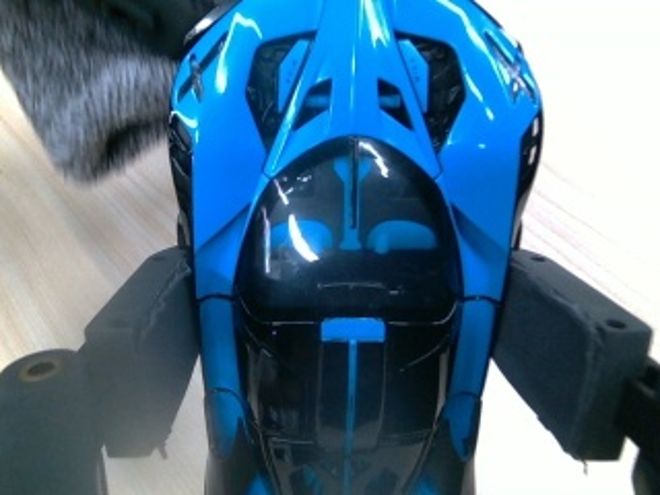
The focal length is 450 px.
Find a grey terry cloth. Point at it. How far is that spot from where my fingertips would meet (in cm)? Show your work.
Where the fingertips would meet: pixel (338, 273), depth ≈ 11.2 cm
Grey terry cloth: pixel (89, 75), depth ≈ 13.2 cm
Forward = object depth − fingertip depth = 13.2 − 11.2 = 2.0 cm
Right of the fingertips ≈ -7.2 cm
Down from the fingertips ≈ -5.7 cm
Distance = √(forward² + right² + down²) = √(2.0² + (-7.2)² + (-5.7)²) = 9.4 cm
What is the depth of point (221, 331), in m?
0.080
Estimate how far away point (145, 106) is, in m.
0.134
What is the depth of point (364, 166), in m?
0.071
